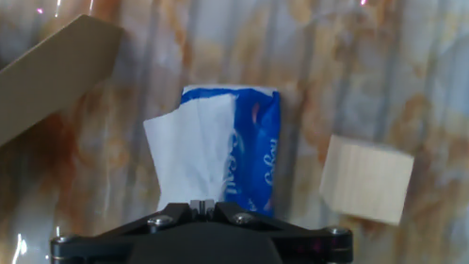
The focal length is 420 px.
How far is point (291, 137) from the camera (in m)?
0.430
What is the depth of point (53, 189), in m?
0.447
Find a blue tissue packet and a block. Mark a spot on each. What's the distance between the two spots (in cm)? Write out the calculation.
Blue tissue packet: at (251, 159), depth ≈ 40.0 cm
Block: at (367, 171), depth ≈ 36.8 cm
Difference across the image ≈ 9.7 cm
Depth difference = 40.0 - 36.8 = 3.2 cm
Distance = sqrt(difference across the image^2 + depth difference^2) = sqrt(9.7^2 + 3.2^2) = 10.2 cm
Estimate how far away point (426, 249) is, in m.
0.424
